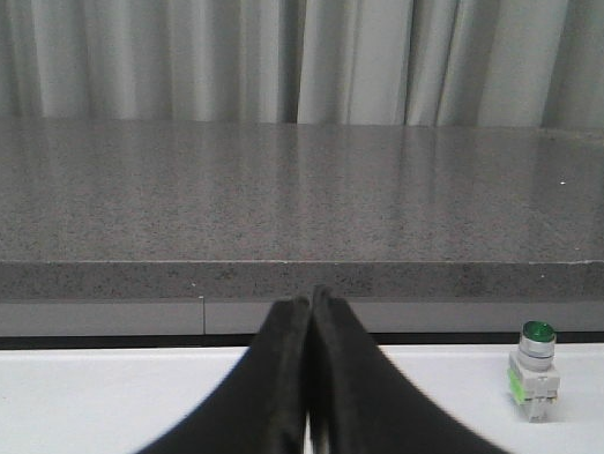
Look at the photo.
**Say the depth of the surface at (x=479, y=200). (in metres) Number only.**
0.713

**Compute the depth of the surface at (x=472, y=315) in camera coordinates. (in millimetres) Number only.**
580

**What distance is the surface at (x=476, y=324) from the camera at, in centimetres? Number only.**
58.5

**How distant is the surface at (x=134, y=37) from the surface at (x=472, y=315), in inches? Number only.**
32.2

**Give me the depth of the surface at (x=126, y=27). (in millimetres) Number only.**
1047

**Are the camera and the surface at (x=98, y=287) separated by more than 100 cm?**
nope

